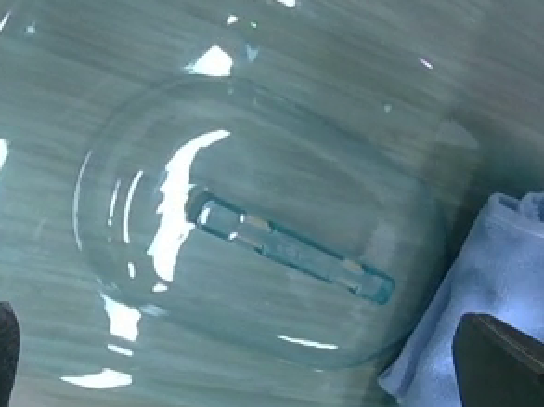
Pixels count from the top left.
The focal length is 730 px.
How far away from the viewer does the spot at (x=426, y=210) sit? A rough figure will do. Don't use digits.

thirty-three centimetres

Compared with the spot at (x=492, y=65), is the spot at (x=270, y=69) farther from the camera? Yes or no?

no

I'd like the distance from the camera to the spot at (x=149, y=328). A rough figure will do. Don't use digits.

twenty-nine centimetres

How far off is the spot at (x=518, y=354) from the spot at (x=439, y=116)? A rough figure will do. Don't use digits.

twenty-one centimetres

